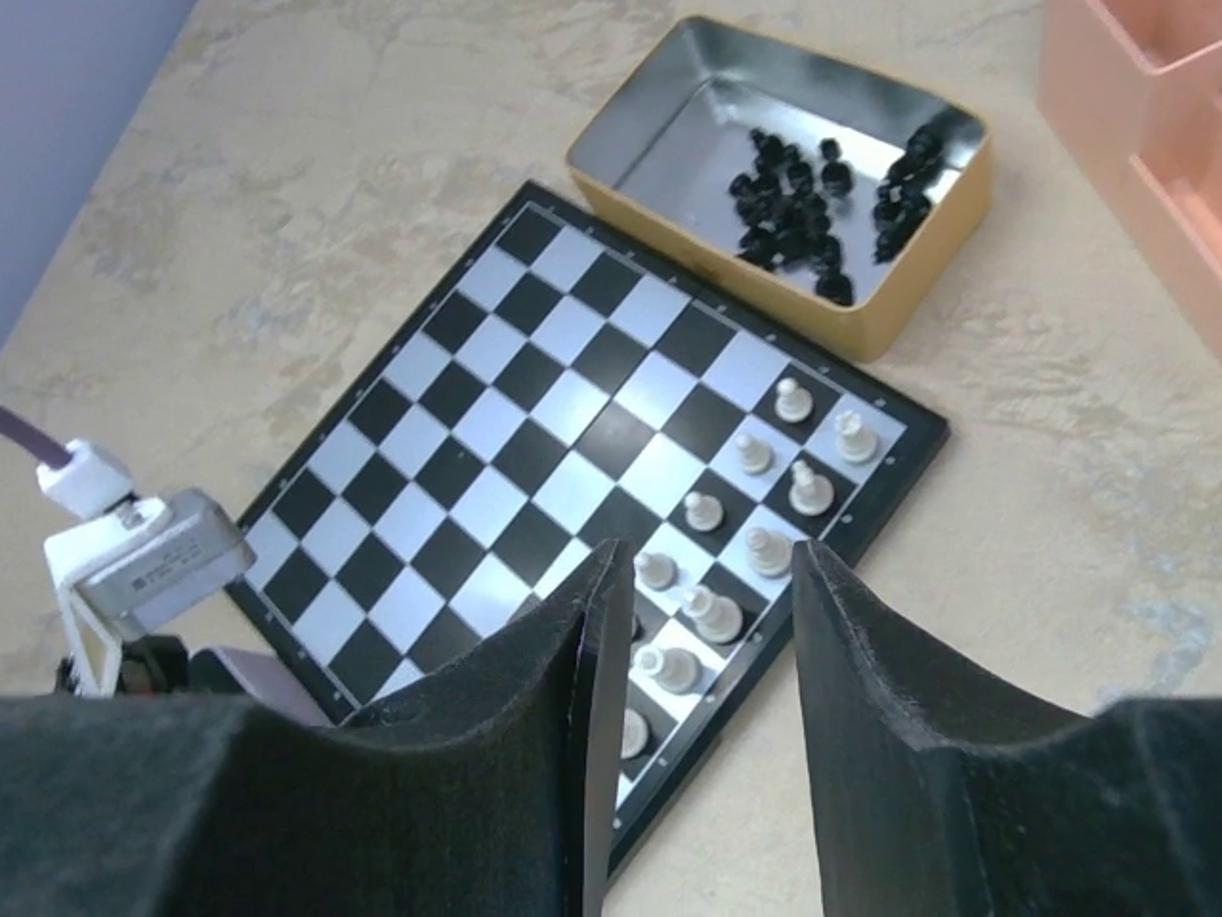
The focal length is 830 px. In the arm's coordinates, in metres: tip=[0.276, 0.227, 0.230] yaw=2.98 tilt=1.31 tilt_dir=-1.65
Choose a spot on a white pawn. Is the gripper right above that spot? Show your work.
White pawn: at (791, 409)
Spot straight below the gripper: (874, 708)
Gap right in the picture ≈ -0.024 m
Gap up in the picture ≈ 0.128 m
Picture right, in the arm's axes = (cos(yaw), sin(yaw)) = (cos(2.98), sin(2.98)) = (-0.987, 0.161)
Picture up, in the arm's axes = (-sin(yaw), cos(yaw)) = (-0.161, -0.987)
Move = gap right × picture right + gap up × picture up = -0.024 × (-0.987, 0.161) + 0.128 × (-0.161, -0.987) = (0.003, -0.130) m
Target = tip + move = (0.276, 0.227) + (0.003, -0.130) = (0.279, 0.097) m
Length of the move = √(0.003² + (-0.130)²) = 0.130 m
Lined up (within 0.02 m)? 0.130 ≥ 0.02, so no
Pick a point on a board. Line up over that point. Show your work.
Board: at (550, 405)
Spot straight below the gripper: (874, 708)
Gap right in the picture ≈ -0.147 m
Gap up in the picture ≈ 0.150 m
Picture right, in the arm's axes = (cos(yaw), sin(yaw)) = (cos(2.98), sin(2.98)) = (-0.987, 0.161)
Picture up, in the arm's axes = (-sin(yaw), cos(yaw)) = (-0.161, -0.987)
Move = gap right × picture right + gap up × picture up = -0.147 × (-0.987, 0.161) + 0.150 × (-0.161, -0.987) = (0.121, -0.172) m
Target = tip + move = (0.276, 0.227) + (0.121, -0.172) = (0.397, 0.055) m
Length of the move = √(0.121² + (-0.172)²) = 0.210 m
Already lined up (within 0.02 m)? 0.210 ≥ 0.02, so no
